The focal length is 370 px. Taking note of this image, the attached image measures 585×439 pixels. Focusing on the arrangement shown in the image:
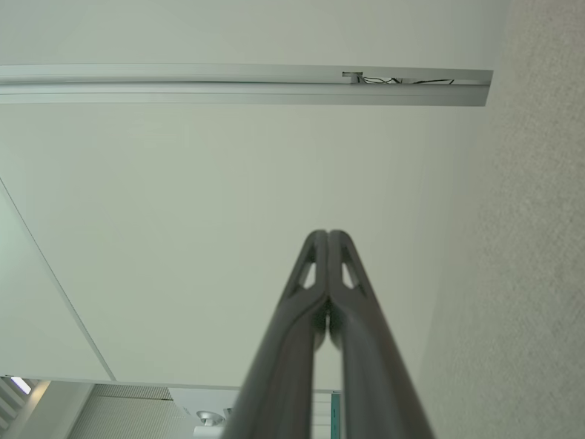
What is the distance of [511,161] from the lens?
0.887 feet

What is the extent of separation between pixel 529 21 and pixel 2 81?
858 mm

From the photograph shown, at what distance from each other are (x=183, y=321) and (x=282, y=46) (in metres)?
0.81

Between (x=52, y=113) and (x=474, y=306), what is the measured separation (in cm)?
80.4

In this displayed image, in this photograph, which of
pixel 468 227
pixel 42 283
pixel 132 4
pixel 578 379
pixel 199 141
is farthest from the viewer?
pixel 42 283

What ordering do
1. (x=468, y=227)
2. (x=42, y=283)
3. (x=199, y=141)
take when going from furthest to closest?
(x=42, y=283)
(x=199, y=141)
(x=468, y=227)

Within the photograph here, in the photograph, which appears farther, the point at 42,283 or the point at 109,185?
the point at 42,283

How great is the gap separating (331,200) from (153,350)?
31.40 inches

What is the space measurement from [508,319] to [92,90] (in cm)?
74.8

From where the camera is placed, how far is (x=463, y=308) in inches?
14.44

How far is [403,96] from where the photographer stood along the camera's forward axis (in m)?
0.64

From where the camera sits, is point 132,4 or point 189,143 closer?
point 132,4

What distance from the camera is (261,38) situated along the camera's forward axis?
0.61m

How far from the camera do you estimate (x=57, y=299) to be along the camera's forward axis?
3.501ft

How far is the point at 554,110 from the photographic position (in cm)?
21.2

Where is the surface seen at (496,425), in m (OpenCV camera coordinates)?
(0.165, 0.168, 0.276)

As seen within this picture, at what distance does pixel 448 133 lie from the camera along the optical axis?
664 millimetres

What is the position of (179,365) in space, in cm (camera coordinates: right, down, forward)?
(-36.6, 47.6, 122.8)

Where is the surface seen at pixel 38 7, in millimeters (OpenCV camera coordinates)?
(-415, -347, 623)

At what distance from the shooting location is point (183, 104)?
0.70 metres

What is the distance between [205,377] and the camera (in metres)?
1.26

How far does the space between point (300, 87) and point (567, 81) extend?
0.50 m
